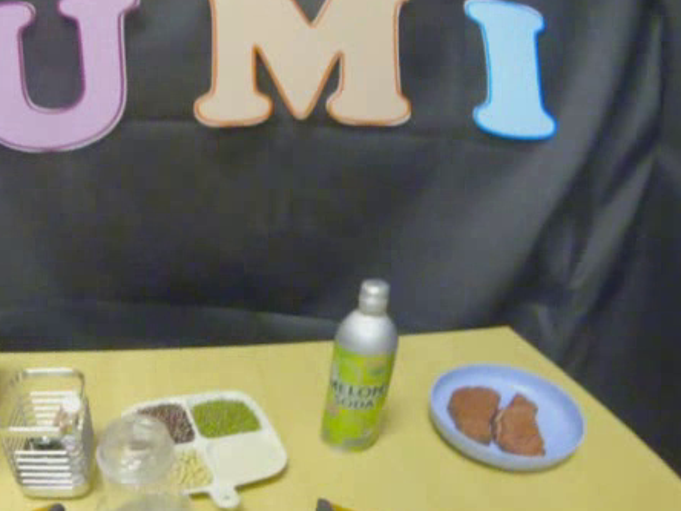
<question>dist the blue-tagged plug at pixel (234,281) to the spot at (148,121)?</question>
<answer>I'd need a view that shows the blue-tagged plug, and this one doesn't.</answer>
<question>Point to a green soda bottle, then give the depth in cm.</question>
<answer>(361,369), 42.7 cm</answer>
